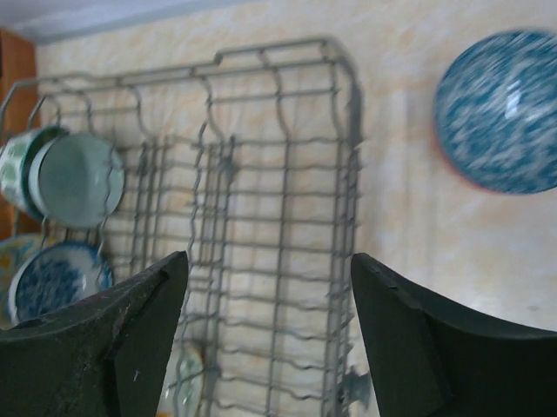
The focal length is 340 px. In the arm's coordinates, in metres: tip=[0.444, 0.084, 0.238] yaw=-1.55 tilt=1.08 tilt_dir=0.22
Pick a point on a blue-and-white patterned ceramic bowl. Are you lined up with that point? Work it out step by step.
Blue-and-white patterned ceramic bowl: pixel (496, 99)
Spot straight below the gripper: (342, 265)
Gap right in the picture ≈ 0.138 m
Gap up in the picture ≈ 0.134 m
Picture right, in the arm's axes = (cos(yaw), sin(yaw)) = (cos(-1.55), sin(-1.55)) = (0.021, -1.000)
Picture up, in the arm's axes = (-sin(yaw), cos(yaw)) = (1.000, 0.021)
Move = gap right × picture right + gap up × picture up = 0.138 × (0.021, -1.000) + 0.134 × (1.000, 0.021) = (0.137, -0.135) m
New position = tip + move = (0.444, 0.084) + (0.137, -0.135) = (0.581, -0.051) m
Length of the move = √(0.137² + (-0.135)²) = 0.192 m
Lined up (within 0.02 m)? 0.192 ≥ 0.02, so no
